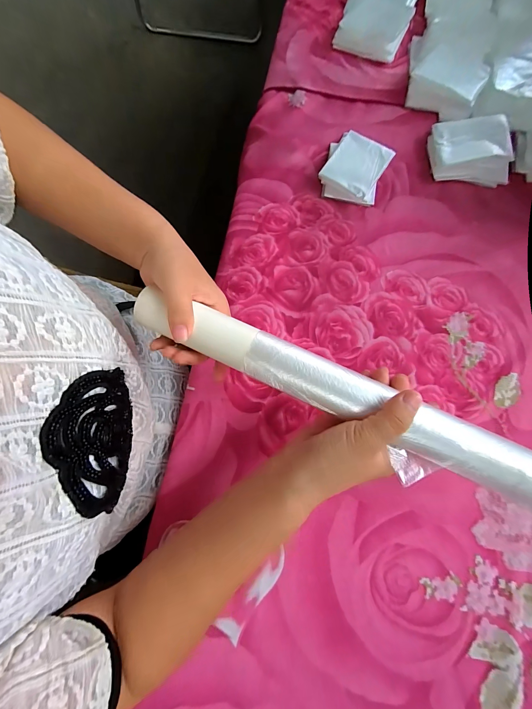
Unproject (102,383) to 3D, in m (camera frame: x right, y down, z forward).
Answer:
(-0.120, 0.021, 0.203)

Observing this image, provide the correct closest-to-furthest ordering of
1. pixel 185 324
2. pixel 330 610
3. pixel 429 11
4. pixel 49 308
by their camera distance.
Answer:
1. pixel 49 308
2. pixel 185 324
3. pixel 330 610
4. pixel 429 11

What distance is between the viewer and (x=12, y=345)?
15.4 centimetres

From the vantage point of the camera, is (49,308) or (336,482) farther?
(336,482)

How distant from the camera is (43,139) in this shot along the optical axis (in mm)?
232

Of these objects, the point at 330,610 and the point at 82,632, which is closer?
the point at 82,632

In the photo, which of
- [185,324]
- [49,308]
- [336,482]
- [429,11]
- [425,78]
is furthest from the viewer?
[429,11]

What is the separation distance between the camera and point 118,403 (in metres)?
0.217

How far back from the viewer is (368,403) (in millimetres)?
205

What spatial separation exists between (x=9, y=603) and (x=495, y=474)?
299mm

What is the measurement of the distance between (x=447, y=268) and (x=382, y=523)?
11.87 inches

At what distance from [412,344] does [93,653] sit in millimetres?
373

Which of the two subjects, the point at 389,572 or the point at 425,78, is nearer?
the point at 389,572

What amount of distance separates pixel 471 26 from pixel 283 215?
346 mm

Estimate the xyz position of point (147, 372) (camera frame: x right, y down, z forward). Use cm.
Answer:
(-13.7, 2.1, 32.0)

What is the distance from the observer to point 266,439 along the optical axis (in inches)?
11.93

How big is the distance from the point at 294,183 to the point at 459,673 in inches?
21.92

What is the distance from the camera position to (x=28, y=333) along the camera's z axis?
6.35 inches

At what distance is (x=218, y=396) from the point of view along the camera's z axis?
1.033ft

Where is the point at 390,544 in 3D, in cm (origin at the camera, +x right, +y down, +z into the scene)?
(12.9, 19.7, 28.7)

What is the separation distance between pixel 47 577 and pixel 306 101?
21.64 inches

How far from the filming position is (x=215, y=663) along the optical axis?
266mm

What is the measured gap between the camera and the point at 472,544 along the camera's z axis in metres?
0.286
